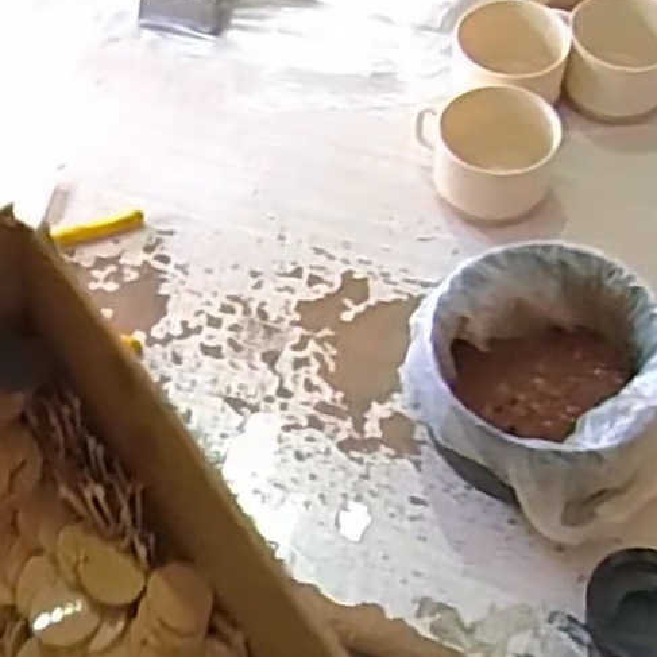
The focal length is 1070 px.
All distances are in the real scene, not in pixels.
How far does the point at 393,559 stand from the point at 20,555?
0.269 meters

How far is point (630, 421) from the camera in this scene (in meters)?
0.603

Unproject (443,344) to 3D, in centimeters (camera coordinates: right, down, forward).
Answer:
(6.9, 1.0, 64.9)

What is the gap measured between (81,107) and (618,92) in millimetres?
443

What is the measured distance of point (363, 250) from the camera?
81.4 centimetres

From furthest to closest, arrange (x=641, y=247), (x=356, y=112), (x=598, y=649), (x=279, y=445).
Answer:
(x=356, y=112), (x=641, y=247), (x=279, y=445), (x=598, y=649)

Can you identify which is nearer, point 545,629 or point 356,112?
point 545,629

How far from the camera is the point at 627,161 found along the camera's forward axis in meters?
0.868

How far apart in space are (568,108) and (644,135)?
0.066 metres

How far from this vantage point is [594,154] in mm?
868

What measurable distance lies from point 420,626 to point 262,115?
455 millimetres

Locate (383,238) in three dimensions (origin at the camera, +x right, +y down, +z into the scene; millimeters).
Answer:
(42, -69, 820)

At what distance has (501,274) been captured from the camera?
67.4 centimetres

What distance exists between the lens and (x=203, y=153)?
874mm

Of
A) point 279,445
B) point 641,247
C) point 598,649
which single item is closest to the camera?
point 598,649

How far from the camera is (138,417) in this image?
0.430 meters

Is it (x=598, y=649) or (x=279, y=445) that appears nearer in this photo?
(x=598, y=649)

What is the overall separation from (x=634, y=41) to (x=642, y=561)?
424 millimetres

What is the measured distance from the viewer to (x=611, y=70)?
83.7 centimetres

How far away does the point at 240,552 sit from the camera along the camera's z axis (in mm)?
416

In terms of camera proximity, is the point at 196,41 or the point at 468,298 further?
the point at 196,41

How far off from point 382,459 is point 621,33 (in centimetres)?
40.4

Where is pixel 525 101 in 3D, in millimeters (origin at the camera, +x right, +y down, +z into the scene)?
(149, -172, 814)
